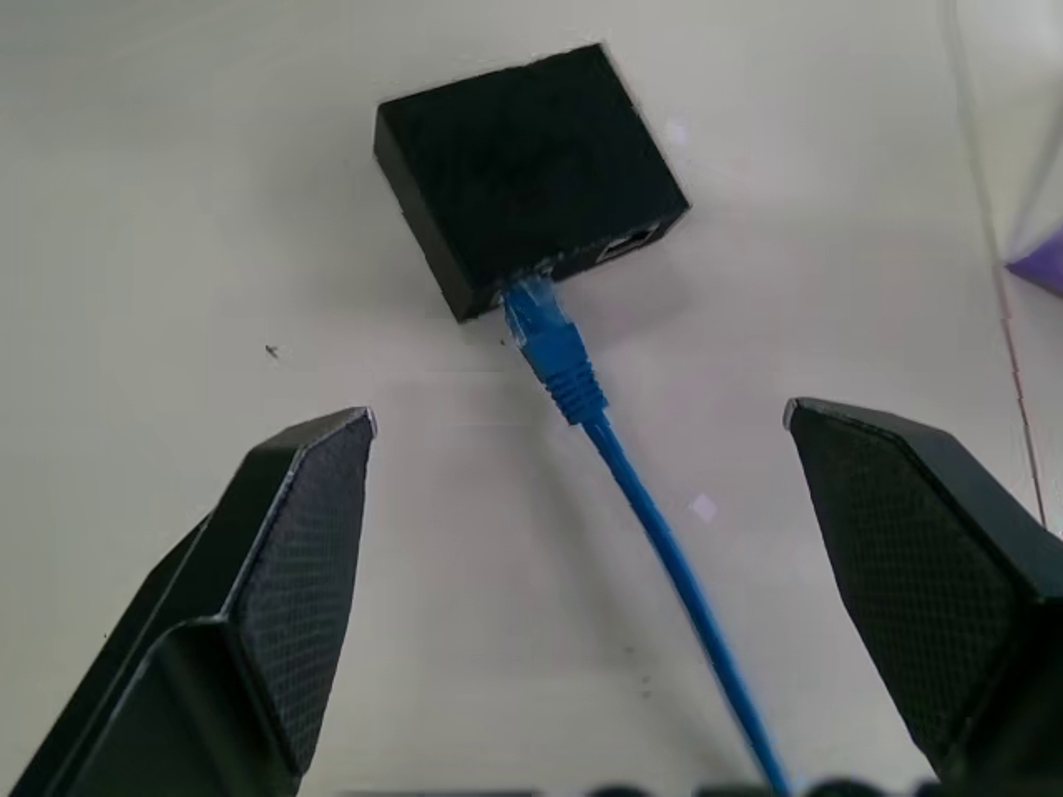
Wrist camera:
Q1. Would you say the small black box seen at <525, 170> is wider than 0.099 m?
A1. No.

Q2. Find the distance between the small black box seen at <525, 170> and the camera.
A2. 0.135 m.

